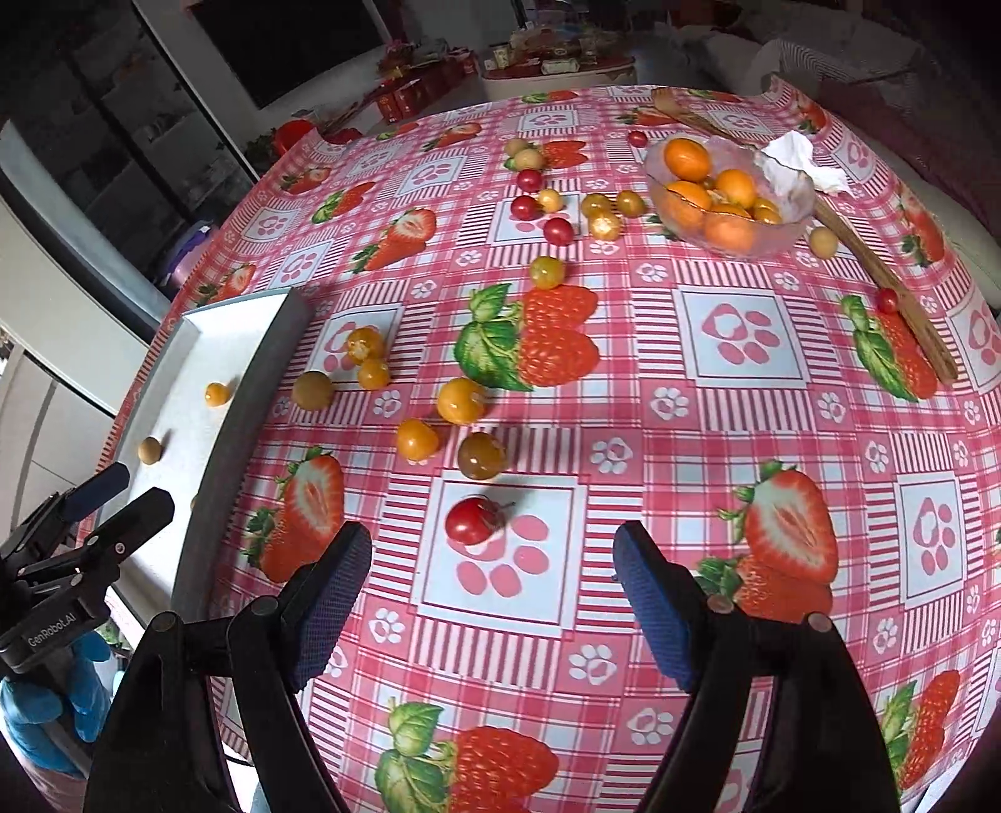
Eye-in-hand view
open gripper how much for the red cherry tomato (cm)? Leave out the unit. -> 2.7
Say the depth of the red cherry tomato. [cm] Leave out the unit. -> 15.7
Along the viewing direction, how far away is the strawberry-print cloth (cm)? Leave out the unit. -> 15.7
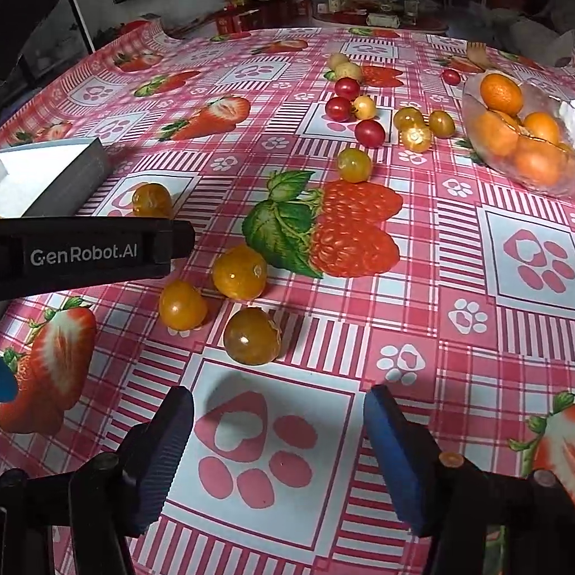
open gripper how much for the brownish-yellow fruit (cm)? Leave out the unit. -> 2.1
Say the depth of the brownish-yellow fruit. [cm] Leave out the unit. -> 12.7
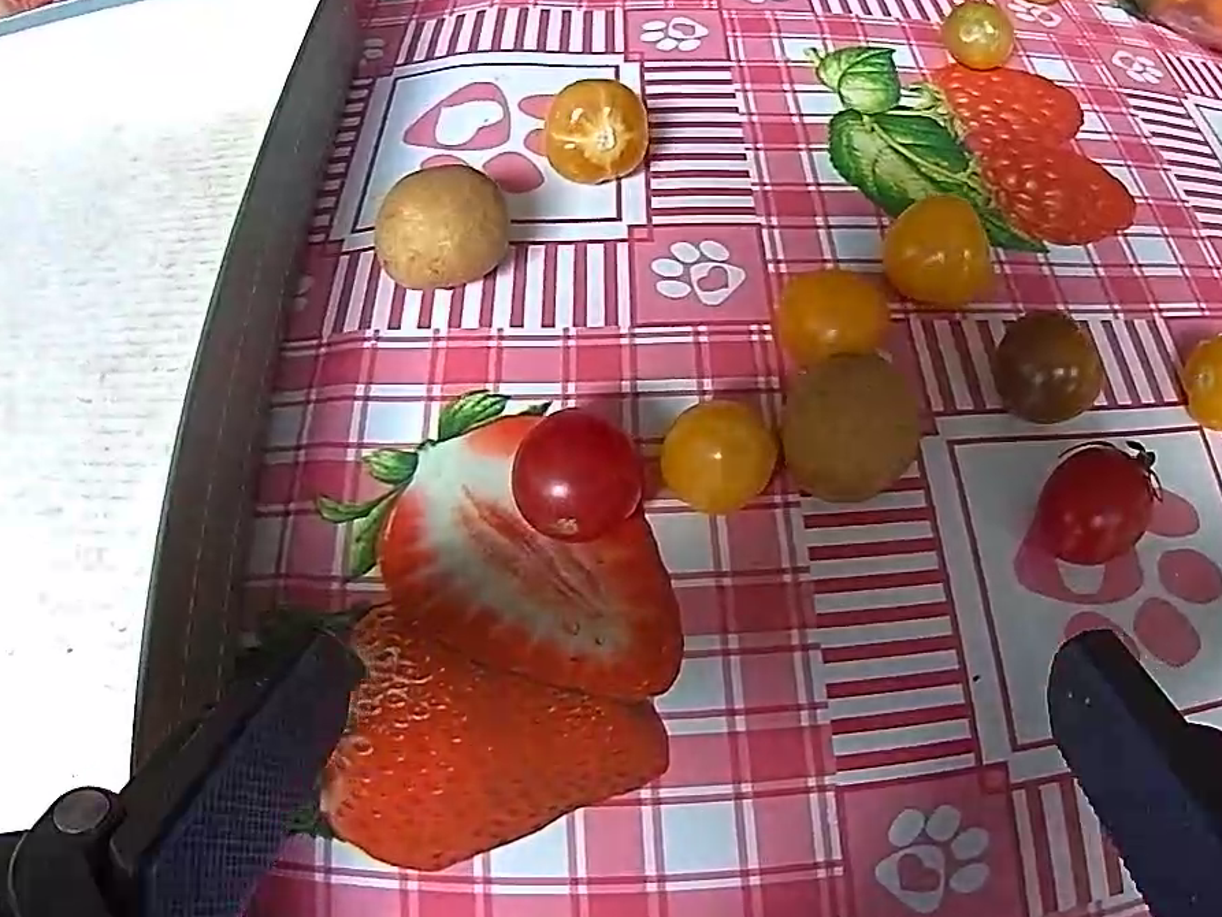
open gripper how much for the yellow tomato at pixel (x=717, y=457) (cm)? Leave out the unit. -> 2.1
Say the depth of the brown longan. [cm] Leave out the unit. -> 14.0
